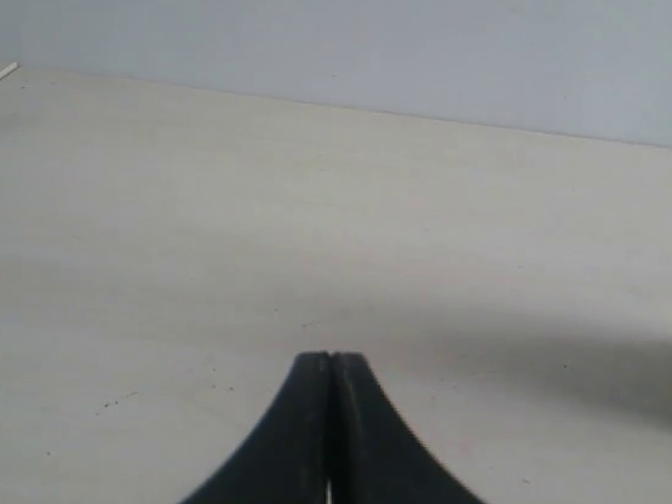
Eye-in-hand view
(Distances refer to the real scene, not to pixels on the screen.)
distance pixel column 652, row 18 and pixel column 614, row 143
Answer in a sentence. In the real scene, pixel column 652, row 18 and pixel column 614, row 143 are separated by 131 mm, point to point.
Give me the direct distance from pixel column 390, row 135 to pixel column 610, row 430. Answer in a sentence. The straight-line distance between pixel column 390, row 135 and pixel column 610, row 430 is 364 mm.
Estimate, in the real 3D scene, the distance from pixel column 551, row 444 to pixel column 583, row 255. Answer in a sentence. Pixel column 551, row 444 and pixel column 583, row 255 sit about 199 mm from each other.
please estimate depth for pixel column 551, row 444
Answer in a sentence. Measured from the camera, pixel column 551, row 444 is 318 mm away.
Do you think pixel column 583, row 255 or pixel column 390, row 135 is closer to the camera? Answer in a sentence. Of pixel column 583, row 255 and pixel column 390, row 135, nearest the camera position is pixel column 583, row 255.
depth from camera for pixel column 610, row 430
Answer in a sentence. The camera is separated from pixel column 610, row 430 by 331 mm.
How far does the camera sit from pixel column 599, row 19? Answer in a sentence. The image puts pixel column 599, row 19 at a depth of 577 mm.
